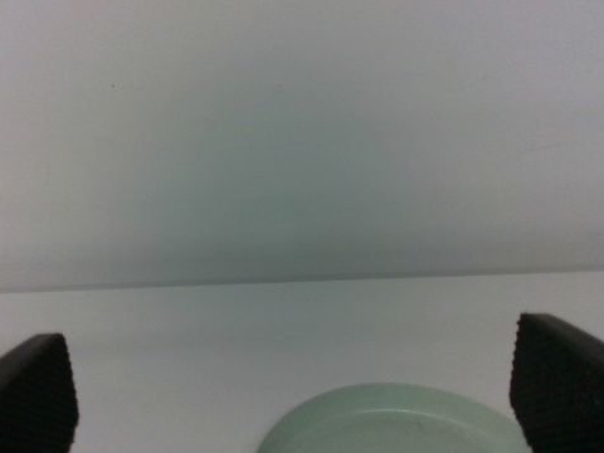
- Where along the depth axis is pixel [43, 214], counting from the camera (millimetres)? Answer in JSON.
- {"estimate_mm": 639}
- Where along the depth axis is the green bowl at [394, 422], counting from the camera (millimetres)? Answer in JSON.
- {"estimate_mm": 417}
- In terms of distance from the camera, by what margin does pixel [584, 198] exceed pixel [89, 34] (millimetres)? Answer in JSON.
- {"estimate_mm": 114}
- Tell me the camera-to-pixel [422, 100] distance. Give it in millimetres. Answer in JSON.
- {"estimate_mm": 622}
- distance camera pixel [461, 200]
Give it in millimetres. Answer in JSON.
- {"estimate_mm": 672}
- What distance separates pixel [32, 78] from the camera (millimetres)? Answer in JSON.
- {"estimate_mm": 580}
